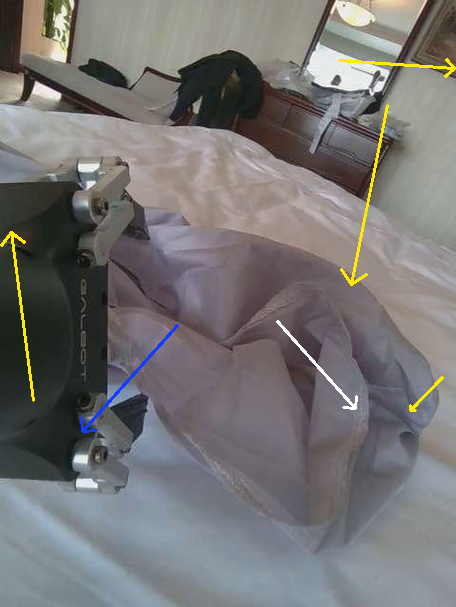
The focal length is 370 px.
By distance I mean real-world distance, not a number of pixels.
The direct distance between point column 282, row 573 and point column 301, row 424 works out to 2.9 inches.
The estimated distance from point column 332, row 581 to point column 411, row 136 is 131.9 inches.
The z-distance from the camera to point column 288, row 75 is 106.2 inches.
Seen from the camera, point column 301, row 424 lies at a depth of 8.5 inches.
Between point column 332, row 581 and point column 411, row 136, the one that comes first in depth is point column 332, row 581.
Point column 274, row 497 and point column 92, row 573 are 3.4 inches apart.
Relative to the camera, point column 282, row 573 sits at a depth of 7.2 inches.
